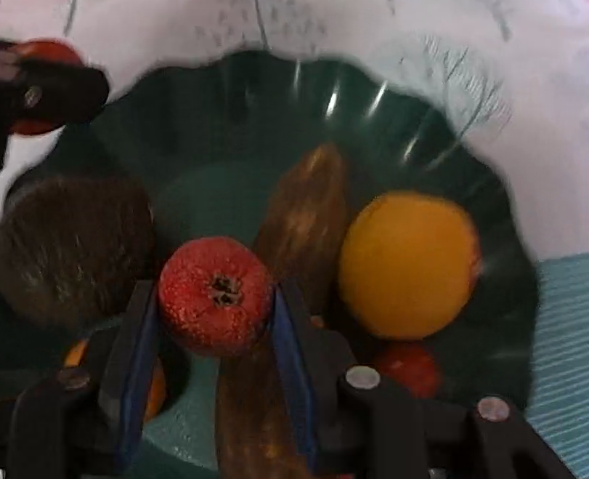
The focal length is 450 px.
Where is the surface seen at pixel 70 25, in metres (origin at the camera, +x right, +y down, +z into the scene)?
(-0.154, -0.149, 0.255)

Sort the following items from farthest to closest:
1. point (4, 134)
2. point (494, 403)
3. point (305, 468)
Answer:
1. point (305, 468)
2. point (494, 403)
3. point (4, 134)

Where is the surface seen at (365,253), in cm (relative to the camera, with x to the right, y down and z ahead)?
(2.5, 0.5, 15.2)

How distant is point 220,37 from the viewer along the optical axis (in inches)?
9.63

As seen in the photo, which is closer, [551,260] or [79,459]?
[79,459]

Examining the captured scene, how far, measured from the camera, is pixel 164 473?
15.5cm

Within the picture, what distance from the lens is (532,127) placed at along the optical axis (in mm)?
221

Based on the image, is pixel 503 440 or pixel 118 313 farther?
pixel 118 313

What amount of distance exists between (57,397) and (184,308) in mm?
42

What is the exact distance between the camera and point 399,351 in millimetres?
159

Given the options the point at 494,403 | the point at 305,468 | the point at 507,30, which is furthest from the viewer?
the point at 507,30

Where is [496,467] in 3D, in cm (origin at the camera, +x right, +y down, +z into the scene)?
(3.6, 4.0, 6.4)

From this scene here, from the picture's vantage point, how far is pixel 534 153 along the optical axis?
216mm

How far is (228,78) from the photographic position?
20.5 centimetres

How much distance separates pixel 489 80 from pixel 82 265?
23.3 centimetres

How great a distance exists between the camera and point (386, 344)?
0.166m

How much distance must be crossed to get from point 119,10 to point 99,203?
7.37 inches

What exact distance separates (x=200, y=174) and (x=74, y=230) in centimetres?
7.6

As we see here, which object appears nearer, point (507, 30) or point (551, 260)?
point (551, 260)

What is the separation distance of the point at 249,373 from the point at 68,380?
0.073 meters

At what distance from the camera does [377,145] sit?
0.654 feet

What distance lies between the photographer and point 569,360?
177 mm

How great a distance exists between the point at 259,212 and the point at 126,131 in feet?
0.251
